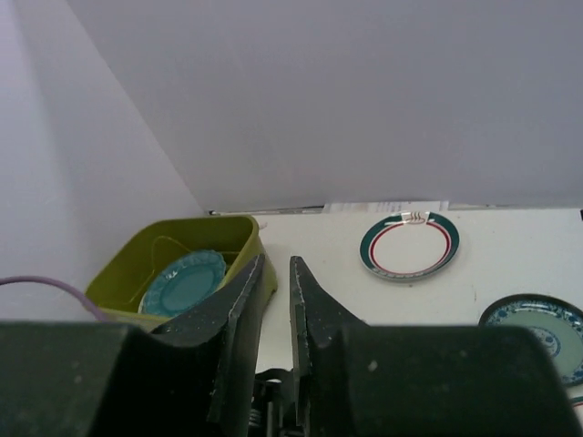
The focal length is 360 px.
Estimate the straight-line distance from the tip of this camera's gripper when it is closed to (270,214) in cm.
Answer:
93.6

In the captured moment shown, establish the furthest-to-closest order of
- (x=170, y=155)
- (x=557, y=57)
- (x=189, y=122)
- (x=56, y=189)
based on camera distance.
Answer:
(x=170, y=155), (x=189, y=122), (x=56, y=189), (x=557, y=57)

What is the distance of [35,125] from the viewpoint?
2.637ft

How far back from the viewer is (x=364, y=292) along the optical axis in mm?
699

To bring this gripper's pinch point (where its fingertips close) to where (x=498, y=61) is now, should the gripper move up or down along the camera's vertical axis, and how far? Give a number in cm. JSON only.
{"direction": "up", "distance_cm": 29.2}

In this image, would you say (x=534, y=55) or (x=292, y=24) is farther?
(x=292, y=24)

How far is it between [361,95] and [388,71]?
75 mm

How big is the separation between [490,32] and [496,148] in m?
0.223

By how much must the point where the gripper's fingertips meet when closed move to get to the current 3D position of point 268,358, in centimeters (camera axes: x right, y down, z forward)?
(-3.8, 23.5, 51.8)

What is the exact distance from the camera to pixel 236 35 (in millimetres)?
757

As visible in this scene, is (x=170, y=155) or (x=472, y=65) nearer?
(x=472, y=65)

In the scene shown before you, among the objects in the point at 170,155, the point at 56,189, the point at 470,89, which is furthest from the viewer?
the point at 170,155

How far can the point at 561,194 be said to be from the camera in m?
0.709

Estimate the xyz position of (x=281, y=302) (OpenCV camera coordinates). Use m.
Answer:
(-0.023, 0.168, 0.763)

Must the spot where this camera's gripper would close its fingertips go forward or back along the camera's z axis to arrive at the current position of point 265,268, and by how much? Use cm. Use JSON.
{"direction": "forward", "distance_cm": 57.6}

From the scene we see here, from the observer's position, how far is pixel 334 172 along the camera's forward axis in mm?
915

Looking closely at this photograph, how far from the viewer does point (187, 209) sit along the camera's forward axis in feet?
3.857

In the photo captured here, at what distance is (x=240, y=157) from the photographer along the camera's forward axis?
100.4cm

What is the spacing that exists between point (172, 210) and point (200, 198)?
116 mm

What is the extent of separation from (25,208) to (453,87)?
0.928 meters

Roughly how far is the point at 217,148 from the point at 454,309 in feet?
2.404

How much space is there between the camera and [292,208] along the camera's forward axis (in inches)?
42.21

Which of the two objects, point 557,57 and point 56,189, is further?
point 56,189

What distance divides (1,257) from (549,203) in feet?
3.800

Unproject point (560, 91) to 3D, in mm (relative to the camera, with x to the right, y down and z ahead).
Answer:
(450, -222, 590)

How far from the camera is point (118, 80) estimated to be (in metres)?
0.974

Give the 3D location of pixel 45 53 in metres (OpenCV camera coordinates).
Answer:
(-0.572, -0.396, 0.818)
